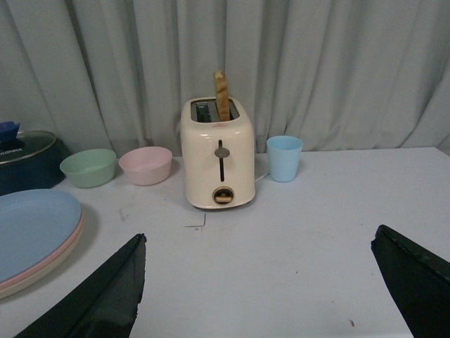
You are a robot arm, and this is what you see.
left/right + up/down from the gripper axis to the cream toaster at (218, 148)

Go 2.1 centimetres to the left and 12.8 centimetres down.

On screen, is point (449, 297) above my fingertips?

No.

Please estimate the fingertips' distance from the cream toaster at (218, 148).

36.8 centimetres in a straight line.

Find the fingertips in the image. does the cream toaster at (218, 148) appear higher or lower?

The cream toaster at (218, 148) is higher in the image.

